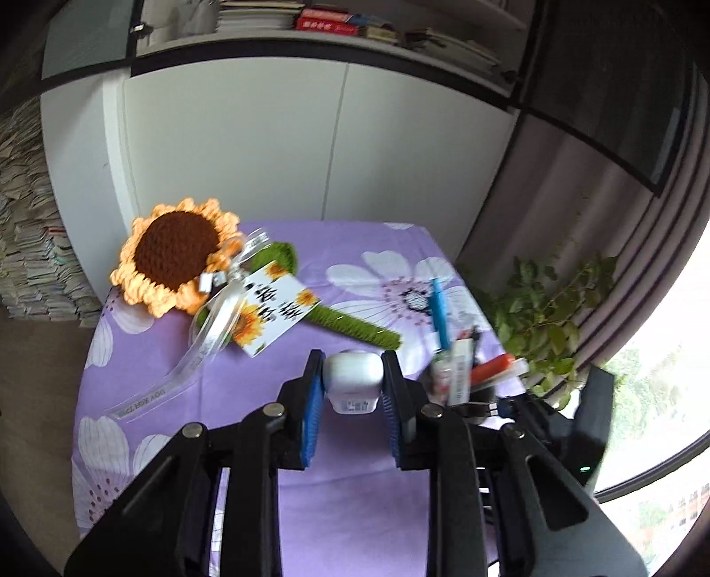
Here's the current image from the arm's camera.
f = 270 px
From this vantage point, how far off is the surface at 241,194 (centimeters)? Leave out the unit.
60.9
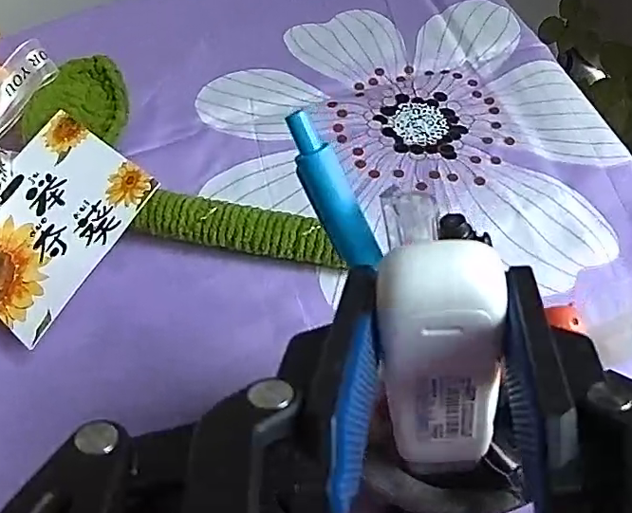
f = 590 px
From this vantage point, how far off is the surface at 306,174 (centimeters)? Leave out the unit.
14.5
